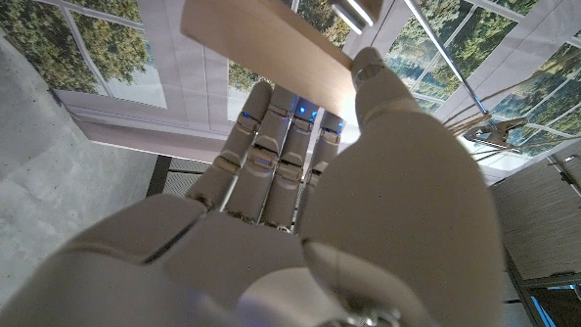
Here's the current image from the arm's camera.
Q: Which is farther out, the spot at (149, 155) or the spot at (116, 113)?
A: the spot at (149, 155)
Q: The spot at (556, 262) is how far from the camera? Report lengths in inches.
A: around 53.6 inches
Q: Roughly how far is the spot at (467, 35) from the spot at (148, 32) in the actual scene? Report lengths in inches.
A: around 25.5 inches
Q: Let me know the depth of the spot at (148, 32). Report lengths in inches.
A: around 17.7 inches
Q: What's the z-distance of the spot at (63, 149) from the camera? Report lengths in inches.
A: around 27.6 inches
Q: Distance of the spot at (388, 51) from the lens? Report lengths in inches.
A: around 18.7 inches
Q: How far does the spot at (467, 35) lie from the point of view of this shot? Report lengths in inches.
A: around 17.8 inches
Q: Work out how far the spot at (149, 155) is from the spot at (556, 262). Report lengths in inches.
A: around 106.8 inches
